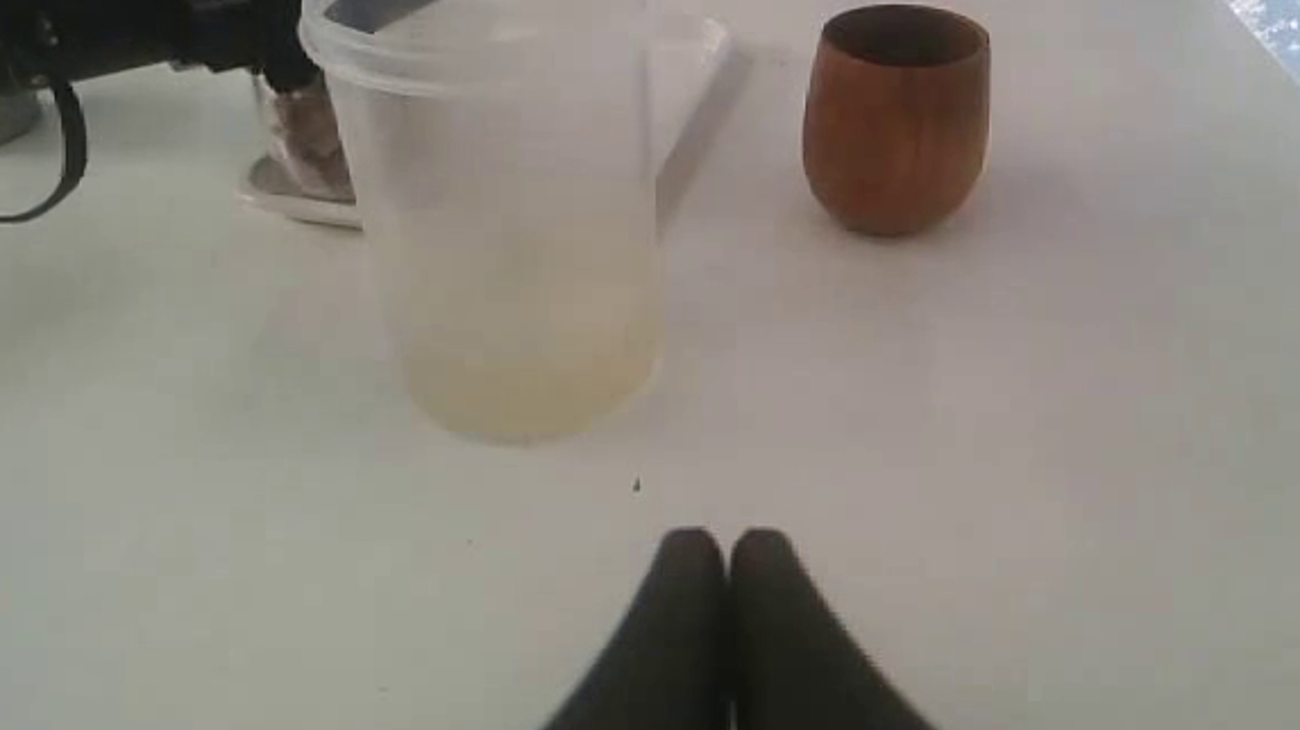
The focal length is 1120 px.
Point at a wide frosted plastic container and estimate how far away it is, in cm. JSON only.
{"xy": [482, 53], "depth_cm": 28.0}
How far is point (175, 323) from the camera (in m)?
0.428
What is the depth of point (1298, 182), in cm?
50.8
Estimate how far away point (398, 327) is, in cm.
35.6
